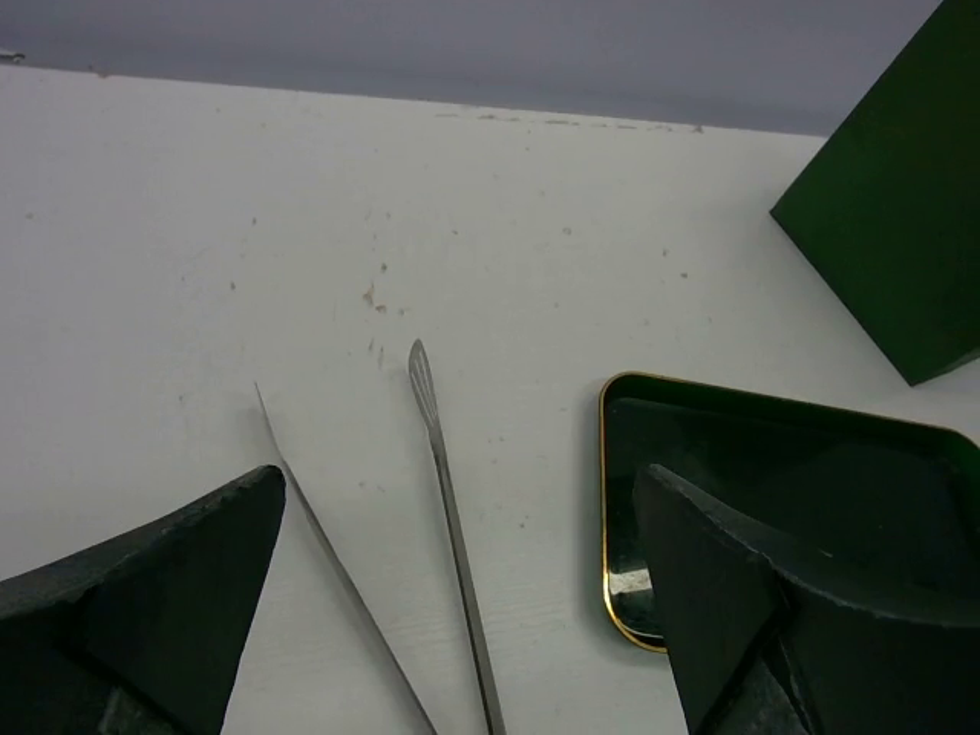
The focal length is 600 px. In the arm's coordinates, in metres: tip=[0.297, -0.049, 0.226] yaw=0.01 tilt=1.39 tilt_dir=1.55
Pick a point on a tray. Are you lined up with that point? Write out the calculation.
Tray: pixel (790, 463)
Going straight down, the gripper lands at: (410, 618)
Offset right in the picture ≈ 0.270 m
Offset up in the picture ≈ 0.113 m
Picture right, in the arm's axes = (cos(yaw), sin(yaw)) = (cos(0.01), sin(0.01)) = (1.000, 0.010)
Picture up, in the arm's axes = (-sin(yaw), cos(yaw)) = (-0.010, 1.000)
Move = offset right × picture right + offset up × picture up = 0.270 × (1.000, 0.010) + 0.113 × (-0.010, 1.000) = (0.269, 0.116) m
Goal = tip + move = (0.297, -0.049) + (0.269, 0.116) = (0.566, 0.067) m
Distance to move = √(0.269² + 0.116²) = 0.293 m
Lined up (within 0.02 m)? 0.293 ≥ 0.02, so no
